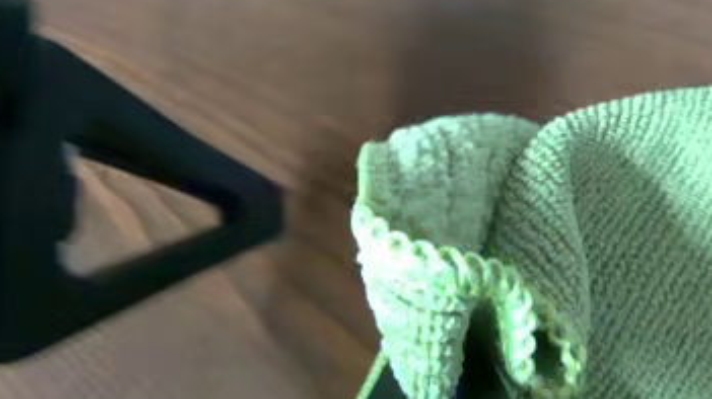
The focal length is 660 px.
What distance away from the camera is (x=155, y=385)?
26.9 cm

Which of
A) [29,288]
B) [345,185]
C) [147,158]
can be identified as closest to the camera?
[29,288]

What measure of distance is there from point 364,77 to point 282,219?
0.392 ft

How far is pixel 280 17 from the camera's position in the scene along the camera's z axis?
34.1 centimetres

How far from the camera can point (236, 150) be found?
1.016 feet

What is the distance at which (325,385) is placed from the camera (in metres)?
0.24

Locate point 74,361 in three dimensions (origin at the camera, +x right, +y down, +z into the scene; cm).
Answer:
(-11.5, 6.7, 29.3)

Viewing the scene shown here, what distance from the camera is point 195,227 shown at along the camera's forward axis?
0.30m

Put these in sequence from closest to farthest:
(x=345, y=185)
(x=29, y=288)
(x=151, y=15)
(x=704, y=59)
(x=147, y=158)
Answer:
(x=29, y=288)
(x=147, y=158)
(x=704, y=59)
(x=345, y=185)
(x=151, y=15)

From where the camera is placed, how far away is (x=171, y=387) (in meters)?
0.27

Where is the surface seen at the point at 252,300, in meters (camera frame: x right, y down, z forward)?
(-0.039, 0.039, 0.267)

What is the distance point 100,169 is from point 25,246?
22.0 centimetres

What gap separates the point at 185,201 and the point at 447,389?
24.5cm

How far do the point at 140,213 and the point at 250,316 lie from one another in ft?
0.28

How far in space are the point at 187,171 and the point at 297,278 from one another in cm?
9.8

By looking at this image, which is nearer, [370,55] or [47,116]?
[47,116]

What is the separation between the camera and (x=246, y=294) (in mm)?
269

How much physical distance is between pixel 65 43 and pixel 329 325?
0.28 m

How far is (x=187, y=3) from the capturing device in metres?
0.38

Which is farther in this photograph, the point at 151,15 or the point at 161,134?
the point at 151,15

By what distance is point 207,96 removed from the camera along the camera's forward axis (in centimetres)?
33.6

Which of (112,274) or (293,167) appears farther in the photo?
(293,167)

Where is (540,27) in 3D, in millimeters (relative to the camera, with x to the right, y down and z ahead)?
(78, -72, 266)
